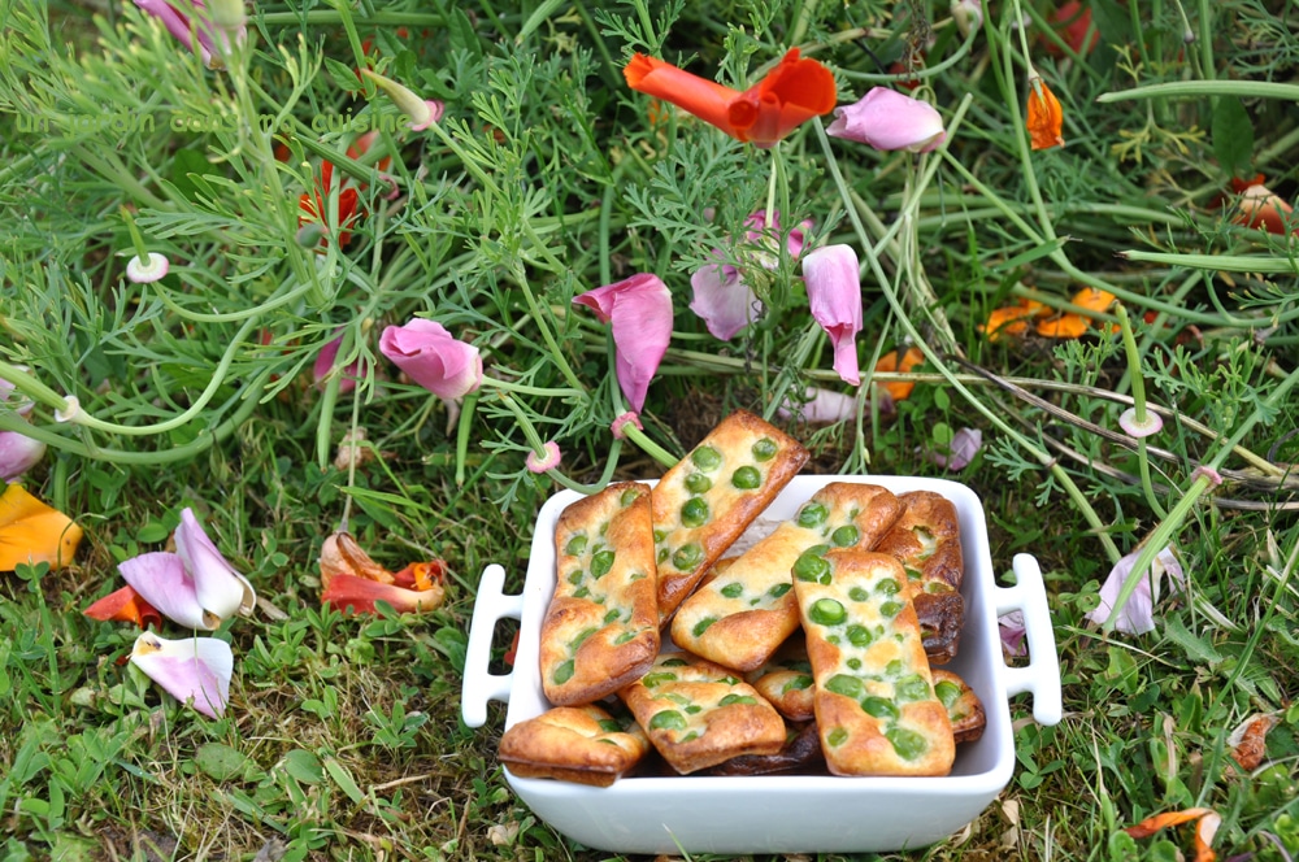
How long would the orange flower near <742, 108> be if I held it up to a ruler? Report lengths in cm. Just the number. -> 6
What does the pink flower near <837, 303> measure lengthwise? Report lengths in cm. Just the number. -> 5
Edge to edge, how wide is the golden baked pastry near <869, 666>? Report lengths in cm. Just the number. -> 3
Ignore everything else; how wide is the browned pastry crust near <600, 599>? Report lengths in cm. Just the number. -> 3
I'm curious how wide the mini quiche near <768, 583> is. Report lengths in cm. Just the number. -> 3
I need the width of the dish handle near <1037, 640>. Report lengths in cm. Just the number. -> 2
